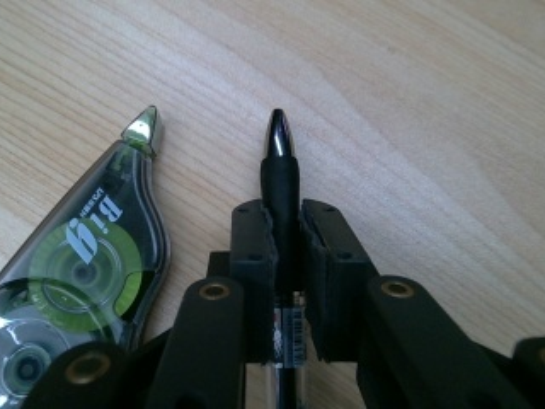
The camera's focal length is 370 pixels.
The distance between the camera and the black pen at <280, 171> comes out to 0.09 m.
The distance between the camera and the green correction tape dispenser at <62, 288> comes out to 0.10 m.
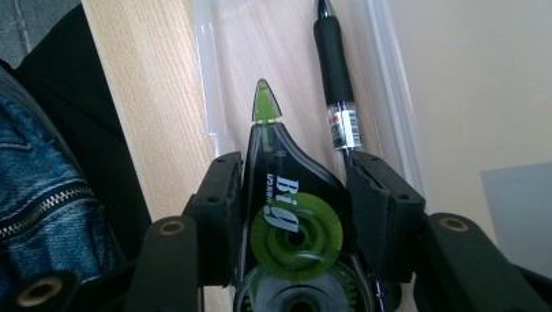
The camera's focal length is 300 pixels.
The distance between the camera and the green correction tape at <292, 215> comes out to 0.09 m.
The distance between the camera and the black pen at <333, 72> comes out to 0.13 m.
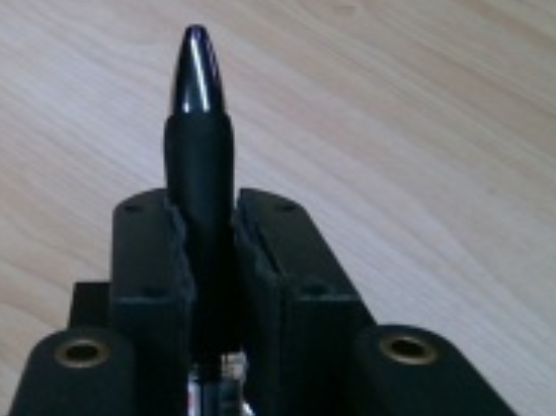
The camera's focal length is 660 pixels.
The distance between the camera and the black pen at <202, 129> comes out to 0.09 m.
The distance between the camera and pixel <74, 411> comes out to 0.06 m.
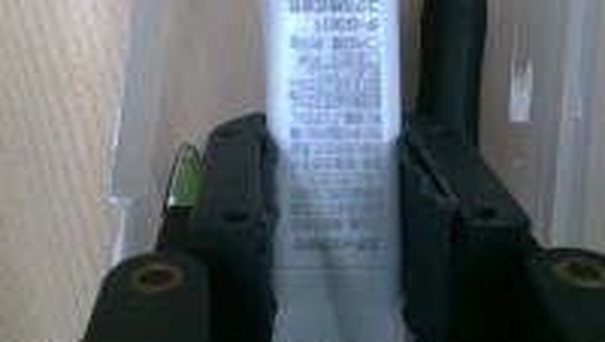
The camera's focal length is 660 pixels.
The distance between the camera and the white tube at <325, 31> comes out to 0.08 m.
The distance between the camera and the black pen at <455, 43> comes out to 0.10 m.
